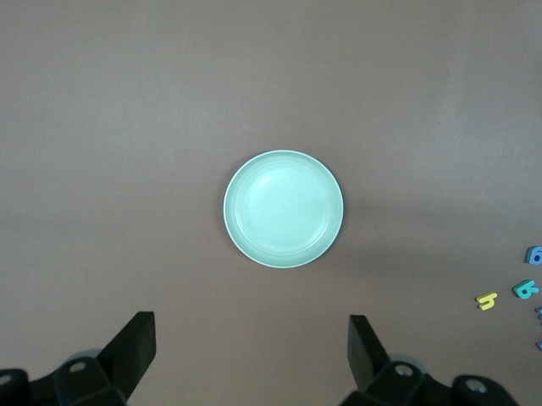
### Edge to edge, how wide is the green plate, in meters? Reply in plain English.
The green plate: about 0.199 m.

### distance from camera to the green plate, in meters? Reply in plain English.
Approximately 0.566 m.

